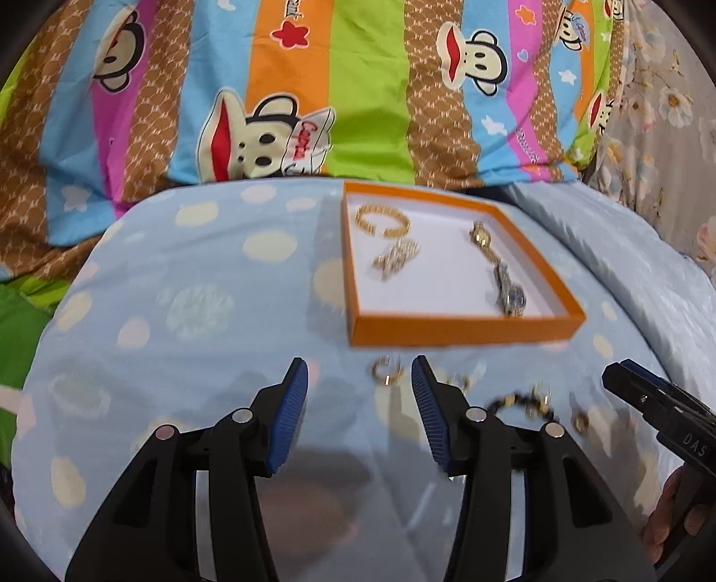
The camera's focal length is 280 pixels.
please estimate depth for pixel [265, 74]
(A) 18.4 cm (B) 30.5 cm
B
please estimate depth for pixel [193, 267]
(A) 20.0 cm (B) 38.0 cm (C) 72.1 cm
A
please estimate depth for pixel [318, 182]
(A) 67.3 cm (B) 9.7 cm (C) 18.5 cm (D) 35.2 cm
D
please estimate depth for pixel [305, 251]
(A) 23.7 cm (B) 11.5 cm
A
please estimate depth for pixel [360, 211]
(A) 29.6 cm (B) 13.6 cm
A
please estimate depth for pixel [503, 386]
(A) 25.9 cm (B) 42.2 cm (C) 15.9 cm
C
